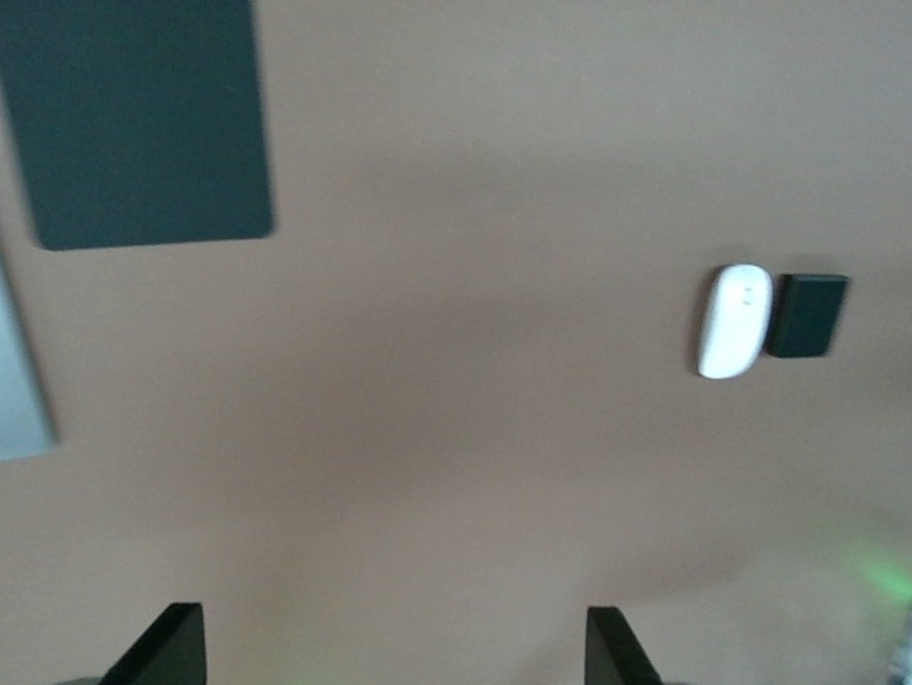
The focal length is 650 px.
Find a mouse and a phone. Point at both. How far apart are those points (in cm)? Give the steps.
Mouse: at (733, 320), depth ~ 61.2 cm
Phone: at (807, 314), depth ~ 63.7 cm
Difference across the image ~ 8.6 cm
Depth difference = 63.7 - 61.2 = 2.5 cm
Total distance = sqrt(difference across the image**2 + depth difference**2) = sqrt(8.6**2 + 2.5**2) = 9.0 cm
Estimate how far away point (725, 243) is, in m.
0.603
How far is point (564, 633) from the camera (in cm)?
73.3
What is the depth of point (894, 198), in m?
0.640
